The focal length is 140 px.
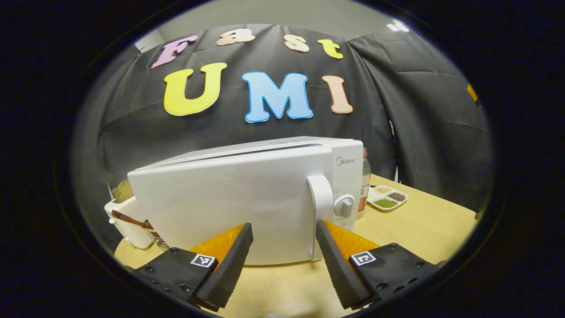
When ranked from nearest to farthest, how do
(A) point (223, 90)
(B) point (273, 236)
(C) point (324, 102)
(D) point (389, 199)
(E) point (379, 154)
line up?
(B) point (273, 236) < (D) point (389, 199) < (A) point (223, 90) < (C) point (324, 102) < (E) point (379, 154)

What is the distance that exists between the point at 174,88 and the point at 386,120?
1.310 metres

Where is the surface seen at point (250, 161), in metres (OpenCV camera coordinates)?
(-0.035, 0.001, 0.158)

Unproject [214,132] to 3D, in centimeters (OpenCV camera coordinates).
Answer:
(-29.3, -14.0, 55.3)

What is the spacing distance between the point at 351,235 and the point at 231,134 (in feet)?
1.952

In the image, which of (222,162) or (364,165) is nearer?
(222,162)

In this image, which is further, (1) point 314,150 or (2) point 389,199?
(2) point 389,199

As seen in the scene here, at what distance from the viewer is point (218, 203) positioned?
163 mm

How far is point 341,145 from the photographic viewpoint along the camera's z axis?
0.194 metres

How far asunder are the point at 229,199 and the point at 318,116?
2.192 ft

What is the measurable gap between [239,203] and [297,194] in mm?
74

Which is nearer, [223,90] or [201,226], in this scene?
[201,226]

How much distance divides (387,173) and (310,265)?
0.934 meters

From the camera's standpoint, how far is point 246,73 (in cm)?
56.4

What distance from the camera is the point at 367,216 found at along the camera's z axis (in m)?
0.358

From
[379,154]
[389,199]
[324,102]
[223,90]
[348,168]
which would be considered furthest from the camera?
[379,154]

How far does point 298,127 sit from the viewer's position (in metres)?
0.664

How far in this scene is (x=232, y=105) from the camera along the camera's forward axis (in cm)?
56.5

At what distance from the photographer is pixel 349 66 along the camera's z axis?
752 millimetres

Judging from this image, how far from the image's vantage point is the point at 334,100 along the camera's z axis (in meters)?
0.713

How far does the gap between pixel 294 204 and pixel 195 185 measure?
0.132 meters

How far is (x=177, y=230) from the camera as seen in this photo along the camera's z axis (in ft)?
0.544

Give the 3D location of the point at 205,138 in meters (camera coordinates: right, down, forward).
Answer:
(-0.331, -0.112, 0.541)
